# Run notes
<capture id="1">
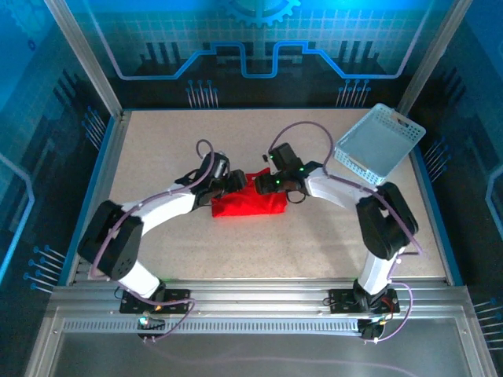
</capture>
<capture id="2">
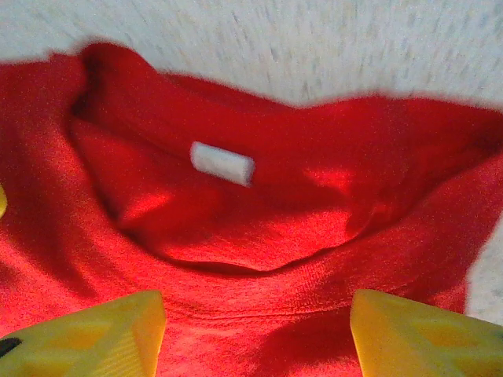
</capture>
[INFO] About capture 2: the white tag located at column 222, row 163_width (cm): 1
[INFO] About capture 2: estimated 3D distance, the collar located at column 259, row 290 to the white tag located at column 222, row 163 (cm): 5
